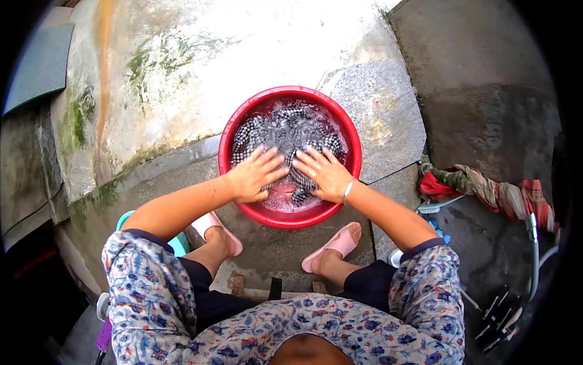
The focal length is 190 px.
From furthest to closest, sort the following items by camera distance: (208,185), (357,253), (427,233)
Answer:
(357,253) > (208,185) > (427,233)

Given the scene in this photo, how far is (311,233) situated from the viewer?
24.95 inches

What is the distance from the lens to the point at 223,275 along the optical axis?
25.93 inches

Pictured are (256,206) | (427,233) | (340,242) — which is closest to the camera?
(427,233)

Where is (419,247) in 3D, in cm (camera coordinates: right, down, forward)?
(23.8, 11.8, 24.7)

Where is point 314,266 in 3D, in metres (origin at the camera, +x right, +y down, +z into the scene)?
(0.110, 0.306, 0.603)

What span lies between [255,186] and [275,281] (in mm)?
273

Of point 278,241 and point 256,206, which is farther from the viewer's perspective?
point 278,241

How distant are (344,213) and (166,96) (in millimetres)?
797

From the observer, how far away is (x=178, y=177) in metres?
0.577

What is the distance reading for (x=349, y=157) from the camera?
0.502m

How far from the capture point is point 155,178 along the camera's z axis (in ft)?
1.858

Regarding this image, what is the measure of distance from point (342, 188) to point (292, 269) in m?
0.415

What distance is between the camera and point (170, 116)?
58.5 cm

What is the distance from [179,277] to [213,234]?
0.314 metres

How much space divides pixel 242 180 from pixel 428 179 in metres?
0.613

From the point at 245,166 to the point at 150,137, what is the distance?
19.70 inches

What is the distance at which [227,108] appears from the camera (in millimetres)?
594

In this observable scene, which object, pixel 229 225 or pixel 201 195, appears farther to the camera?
pixel 229 225

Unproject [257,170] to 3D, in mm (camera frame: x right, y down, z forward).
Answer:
(-63, -23, 450)

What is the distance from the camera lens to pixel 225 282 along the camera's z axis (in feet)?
2.173

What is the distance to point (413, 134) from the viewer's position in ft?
1.864
